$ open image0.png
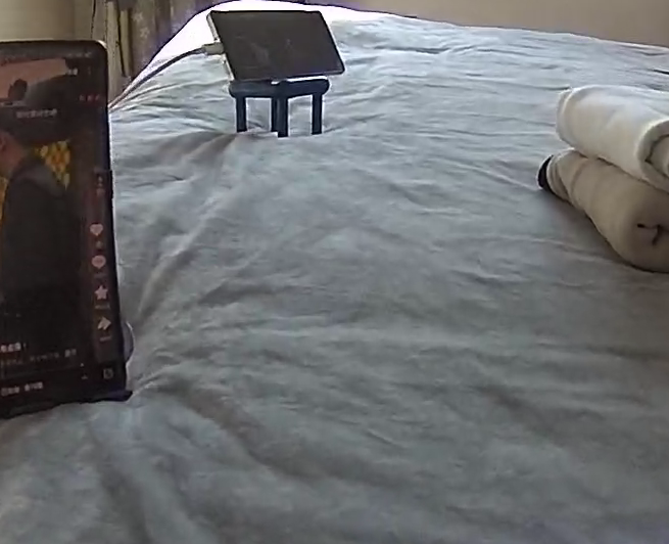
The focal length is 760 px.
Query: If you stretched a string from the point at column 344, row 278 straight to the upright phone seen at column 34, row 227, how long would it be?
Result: Best guess: 16.9 centimeters.
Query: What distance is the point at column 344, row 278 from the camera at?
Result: The camera is 41.7 centimeters from the point at column 344, row 278.
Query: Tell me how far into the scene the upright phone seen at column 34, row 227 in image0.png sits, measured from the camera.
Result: The upright phone seen at column 34, row 227 in image0.png sits about 32.4 centimeters away.
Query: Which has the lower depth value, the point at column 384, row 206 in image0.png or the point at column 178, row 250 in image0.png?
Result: Pretty sure it's the point at column 178, row 250 in image0.png.
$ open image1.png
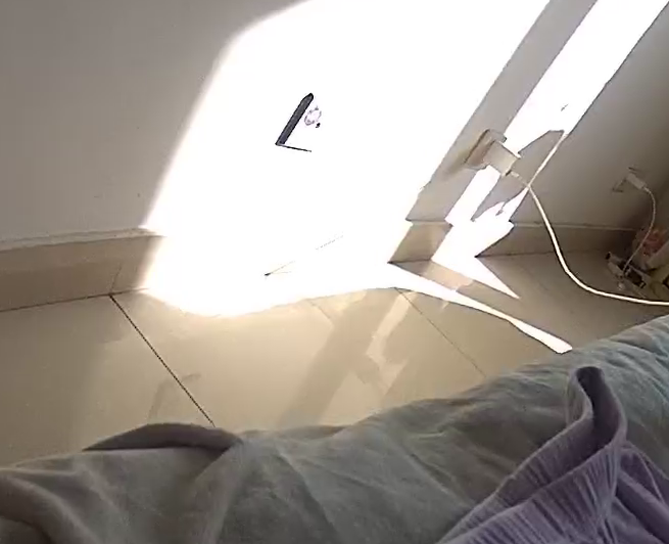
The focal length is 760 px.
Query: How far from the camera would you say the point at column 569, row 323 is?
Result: It's 184.3 centimeters away.
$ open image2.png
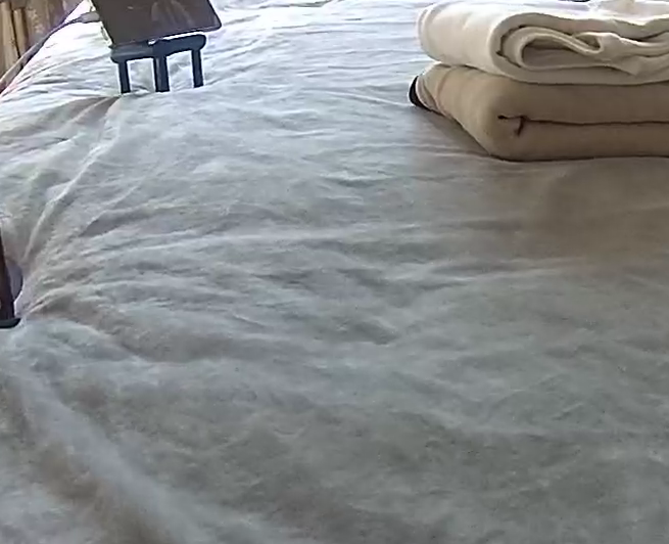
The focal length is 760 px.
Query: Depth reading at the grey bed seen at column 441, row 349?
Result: Roughly 29.5 centimeters.
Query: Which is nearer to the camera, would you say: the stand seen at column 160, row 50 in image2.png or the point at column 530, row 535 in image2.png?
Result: The point at column 530, row 535 in image2.png is closest.
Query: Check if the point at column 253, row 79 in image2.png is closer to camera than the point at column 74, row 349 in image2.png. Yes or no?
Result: No.
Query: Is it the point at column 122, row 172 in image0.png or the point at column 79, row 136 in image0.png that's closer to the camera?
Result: The point at column 79, row 136 in image0.png is the nearer one.
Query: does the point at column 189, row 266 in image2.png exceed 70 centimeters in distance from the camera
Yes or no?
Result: No.
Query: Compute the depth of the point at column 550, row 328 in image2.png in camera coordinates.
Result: The camera is 30.7 centimeters from the point at column 550, row 328 in image2.png.
